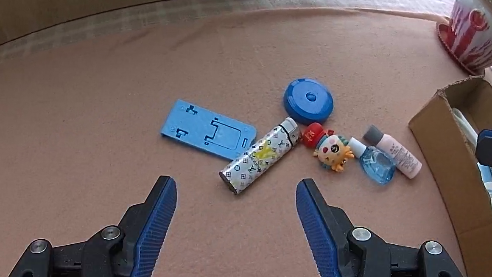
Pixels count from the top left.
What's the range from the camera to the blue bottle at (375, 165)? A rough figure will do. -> 21 cm.
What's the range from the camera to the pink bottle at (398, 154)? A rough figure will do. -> 22 cm.
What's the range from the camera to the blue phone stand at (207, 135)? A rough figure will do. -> 22 cm.
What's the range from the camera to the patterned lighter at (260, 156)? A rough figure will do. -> 21 cm.
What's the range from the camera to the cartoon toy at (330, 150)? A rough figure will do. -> 21 cm.
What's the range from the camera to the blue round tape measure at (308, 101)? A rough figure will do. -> 24 cm.
